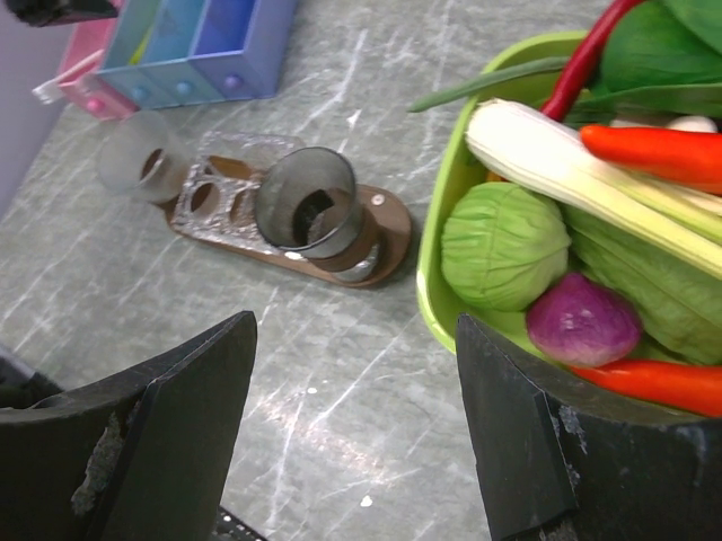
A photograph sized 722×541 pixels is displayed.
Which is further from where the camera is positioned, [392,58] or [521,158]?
[392,58]

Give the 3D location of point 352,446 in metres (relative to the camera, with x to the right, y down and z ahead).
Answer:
(-0.015, 0.158, 0.391)

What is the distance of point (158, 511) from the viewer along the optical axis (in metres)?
0.083

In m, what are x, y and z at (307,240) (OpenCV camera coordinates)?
(-0.053, -0.024, 0.381)

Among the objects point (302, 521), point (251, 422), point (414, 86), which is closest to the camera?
point (302, 521)

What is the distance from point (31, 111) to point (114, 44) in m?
0.223

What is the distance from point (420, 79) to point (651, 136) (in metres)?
0.279

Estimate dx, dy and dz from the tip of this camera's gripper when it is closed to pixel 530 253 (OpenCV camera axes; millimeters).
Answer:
(115, -29, 150)

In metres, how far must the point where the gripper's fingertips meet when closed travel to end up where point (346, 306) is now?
0.284

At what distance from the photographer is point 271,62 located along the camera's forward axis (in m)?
0.536

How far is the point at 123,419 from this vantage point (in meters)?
0.072

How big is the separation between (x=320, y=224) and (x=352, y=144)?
137 mm

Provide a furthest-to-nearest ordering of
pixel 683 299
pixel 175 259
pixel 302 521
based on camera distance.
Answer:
pixel 175 259, pixel 302 521, pixel 683 299

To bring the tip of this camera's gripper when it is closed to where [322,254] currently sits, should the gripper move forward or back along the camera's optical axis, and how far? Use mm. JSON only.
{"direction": "forward", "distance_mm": 177}

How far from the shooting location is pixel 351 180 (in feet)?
1.049

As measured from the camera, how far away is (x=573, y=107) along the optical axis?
348mm

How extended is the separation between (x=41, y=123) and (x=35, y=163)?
0.245 feet

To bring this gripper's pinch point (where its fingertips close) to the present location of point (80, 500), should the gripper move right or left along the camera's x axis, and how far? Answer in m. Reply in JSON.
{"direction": "left", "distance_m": 0.037}

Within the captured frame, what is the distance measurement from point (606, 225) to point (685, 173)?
0.064 meters

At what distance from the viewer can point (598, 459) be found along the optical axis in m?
0.056

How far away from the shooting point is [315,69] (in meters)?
0.537

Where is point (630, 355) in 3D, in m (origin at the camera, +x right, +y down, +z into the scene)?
(0.194, 0.065, 0.326)

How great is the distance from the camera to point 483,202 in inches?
12.18

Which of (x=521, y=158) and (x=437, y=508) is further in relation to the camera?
(x=437, y=508)

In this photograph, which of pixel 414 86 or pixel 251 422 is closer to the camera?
pixel 251 422

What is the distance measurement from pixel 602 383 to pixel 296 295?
284mm

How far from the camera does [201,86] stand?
1.755ft
